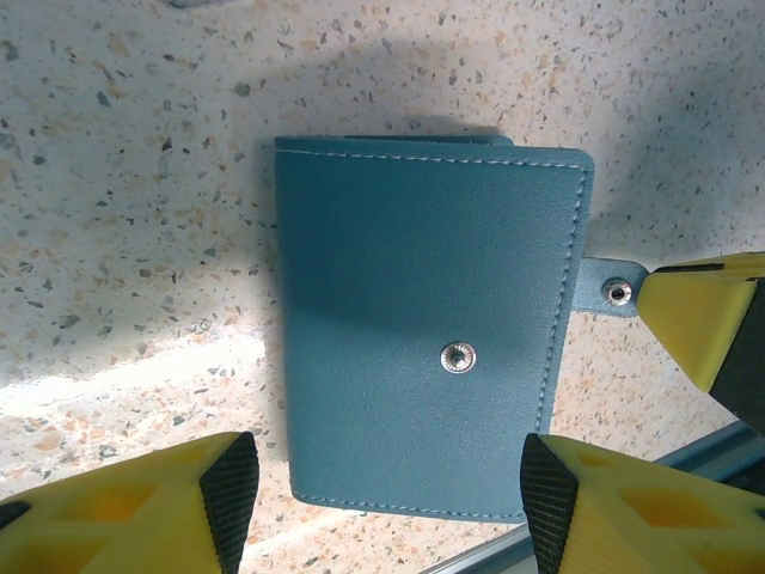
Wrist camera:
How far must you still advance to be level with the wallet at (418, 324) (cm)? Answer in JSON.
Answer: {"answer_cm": 3.6}
